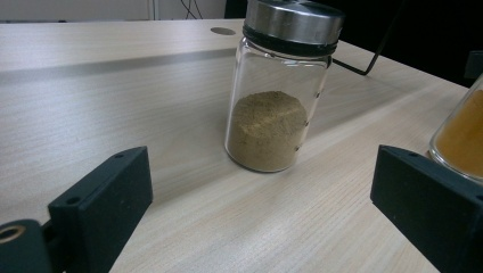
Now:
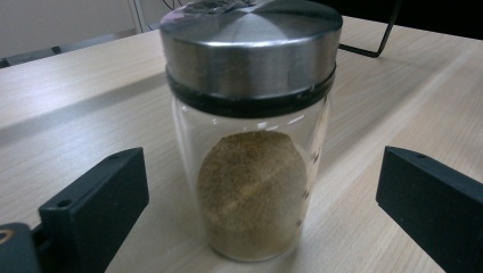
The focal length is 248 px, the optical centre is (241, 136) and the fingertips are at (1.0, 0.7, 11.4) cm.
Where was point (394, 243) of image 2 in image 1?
[355, 180]
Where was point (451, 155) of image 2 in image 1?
[404, 143]
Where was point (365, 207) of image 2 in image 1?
[339, 159]
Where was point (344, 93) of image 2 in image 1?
[335, 93]
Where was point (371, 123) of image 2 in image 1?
[352, 115]
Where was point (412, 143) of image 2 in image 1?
[379, 132]
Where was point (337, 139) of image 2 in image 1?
[326, 119]
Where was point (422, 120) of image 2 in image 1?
[389, 119]
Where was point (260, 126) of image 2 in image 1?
[289, 64]
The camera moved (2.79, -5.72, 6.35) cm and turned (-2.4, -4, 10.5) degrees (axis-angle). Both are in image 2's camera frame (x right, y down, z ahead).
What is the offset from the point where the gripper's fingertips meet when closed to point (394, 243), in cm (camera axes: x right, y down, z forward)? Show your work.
Match in image 1: (355, 180)
Lens distortion: small
Corrected for the turn = (355, 180) rotated by (2.4, 4, -10.5) degrees = (381, 147)
Parallax in y = 147 - 243 = -96 px
Pixels from centre = 147 - 136 = 11 px
Depth = (focal length * move down - pixels from centre * move ahead) / parallax = (248 * (-5.72) - 11 * 6.35) / (-96) = (-1418.56 - 69.85) / (-96) = -1488.41 / (-96) = 15.5 cm
Right of the camera: about 9.7 cm
Down from the camera: about 6.8 cm
From the fingertips = (right, down, depth) - fingertips = (9.7, 6.8, 15.5) - (1.0, 0.7, 11.4) = (8.7, 6.1, 4.1) cm
Between the fingers? no
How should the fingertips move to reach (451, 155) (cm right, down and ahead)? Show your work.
Match in image 1: (404, 143)
Lens distortion: small
Corrected for the turn = (404, 143) rotated by (2.4, 4, -10.5) degrees = (428, 100)
Parallax in y = 100 - 155 = -55 px
Pixels from centre = 100 - 136 = -36 px
Depth = (focal length * move down - pixels from centre * move ahead) / parallax = (248 * (-5.72) - (-36) * 6.35) / (-55) = (-1418.56 - (-228.6)) / (-55) = -1189.96 / (-55) = 21.6 cm
Right of the camera: about 18.5 cm
Down from the camera: about 1.6 cm
From the fingertips = (right, down, depth) - fingertips = (18.5, 1.6, 21.6) - (1.0, 0.7, 11.4) = (17.5, 0.9, 10.2) cm
Between the fingers? no
